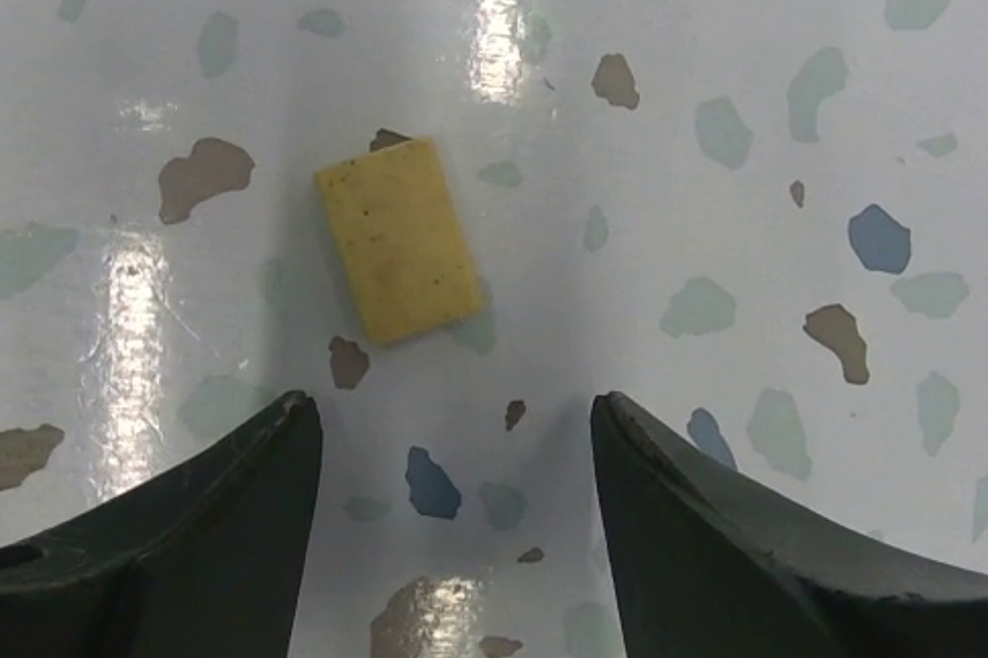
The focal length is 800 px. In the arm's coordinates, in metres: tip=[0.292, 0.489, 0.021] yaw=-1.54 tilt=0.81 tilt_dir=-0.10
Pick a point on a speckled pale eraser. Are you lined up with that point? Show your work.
Speckled pale eraser: at (388, 200)
Going straight down, the gripper lands at: (448, 403)
Gap right in the picture ≈ -0.012 m
Gap up in the picture ≈ 0.038 m
Picture right, in the arm's axes = (cos(yaw), sin(yaw)) = (cos(-1.54), sin(-1.54)) = (0.031, -1.000)
Picture up, in the arm's axes = (-sin(yaw), cos(yaw)) = (1.000, 0.031)
Move = gap right * picture right + gap up * picture up = -0.012 * (0.031, -1.000) + 0.038 * (1.000, 0.031) = (0.038, 0.013) m
Target = tip + move = (0.292, 0.489) + (0.038, 0.013) = (0.330, 0.502) m
Length of the move = sqrt(0.038^2 + 0.013^2) = 0.040 m
Lined up (within 0.02 m)? 0.040 >= 0.02, so no
